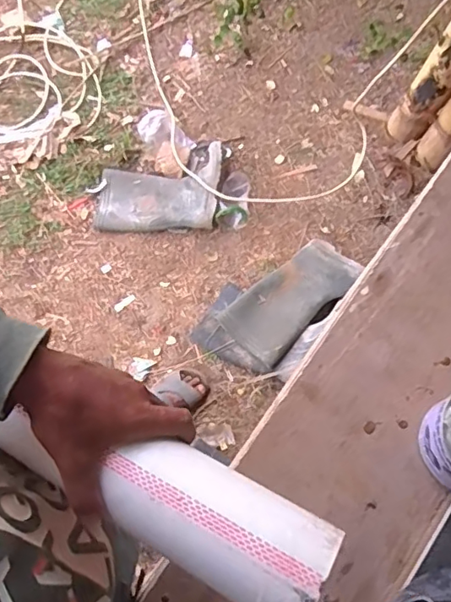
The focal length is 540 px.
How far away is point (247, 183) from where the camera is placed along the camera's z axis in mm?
1595

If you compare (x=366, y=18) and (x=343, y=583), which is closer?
(x=343, y=583)

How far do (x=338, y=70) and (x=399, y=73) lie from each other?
7.15 inches

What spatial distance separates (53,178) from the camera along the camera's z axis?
1628 mm

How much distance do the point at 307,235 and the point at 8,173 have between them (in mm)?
920

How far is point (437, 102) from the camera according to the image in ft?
4.65

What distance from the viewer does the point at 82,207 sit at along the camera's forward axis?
62.98 inches

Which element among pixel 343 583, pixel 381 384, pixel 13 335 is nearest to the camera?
pixel 13 335

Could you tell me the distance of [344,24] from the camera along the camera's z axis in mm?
1729

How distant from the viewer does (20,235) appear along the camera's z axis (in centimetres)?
157.0

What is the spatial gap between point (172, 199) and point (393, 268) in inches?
39.59

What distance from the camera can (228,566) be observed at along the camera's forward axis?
13.98 inches

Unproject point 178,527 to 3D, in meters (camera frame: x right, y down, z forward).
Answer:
(-0.033, 0.154, 0.370)

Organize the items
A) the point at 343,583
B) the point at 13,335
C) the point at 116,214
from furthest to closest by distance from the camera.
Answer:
the point at 116,214
the point at 343,583
the point at 13,335

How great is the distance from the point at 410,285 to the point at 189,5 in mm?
1554

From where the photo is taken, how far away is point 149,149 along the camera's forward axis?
1622 mm

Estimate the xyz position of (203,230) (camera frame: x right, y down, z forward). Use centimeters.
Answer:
(-6.6, -20.7, 156.7)

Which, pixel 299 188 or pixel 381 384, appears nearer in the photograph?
pixel 381 384

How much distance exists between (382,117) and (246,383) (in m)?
0.92

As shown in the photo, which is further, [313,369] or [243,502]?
[313,369]

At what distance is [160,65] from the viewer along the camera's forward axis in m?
1.76

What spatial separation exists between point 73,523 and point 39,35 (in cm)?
172.9

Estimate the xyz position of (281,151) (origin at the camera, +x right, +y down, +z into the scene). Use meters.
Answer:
(0.167, -0.455, 1.645)
